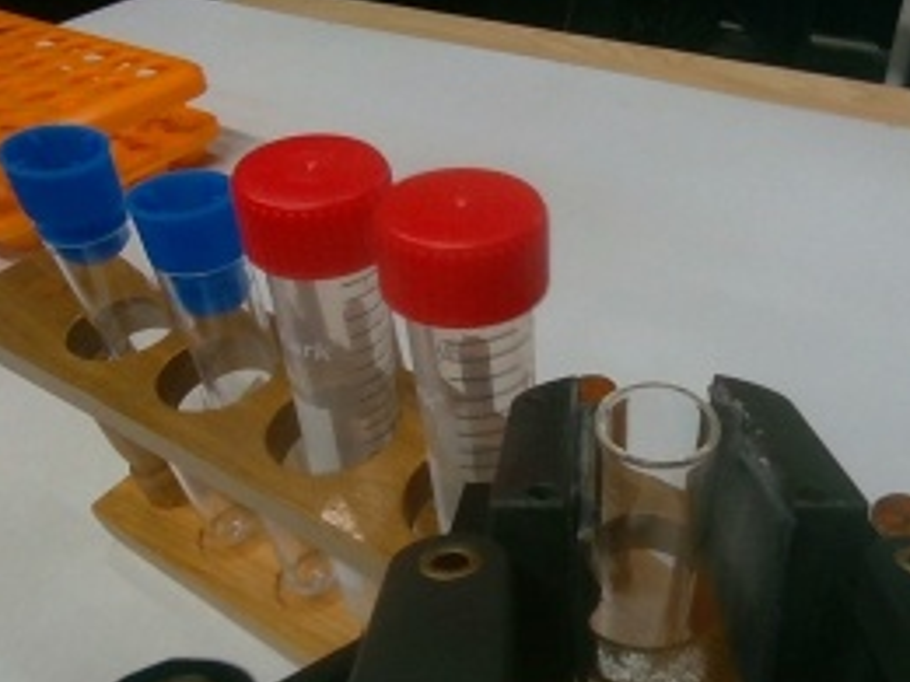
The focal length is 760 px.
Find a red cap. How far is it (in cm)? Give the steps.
Pixel: (460, 218)
Opposite edges: (376, 248), (547, 248)
Apparent span = 547 - 376 = 171 px
Physical span ~ 2.0 cm
Depth = focal length * physical span / apparent span = 760 * 2.0 / 171 = 8.9 cm
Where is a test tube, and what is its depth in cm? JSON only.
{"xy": [309, 183], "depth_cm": 9.6}
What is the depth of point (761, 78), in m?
0.483
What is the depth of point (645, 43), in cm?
181.1
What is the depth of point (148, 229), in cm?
11.2
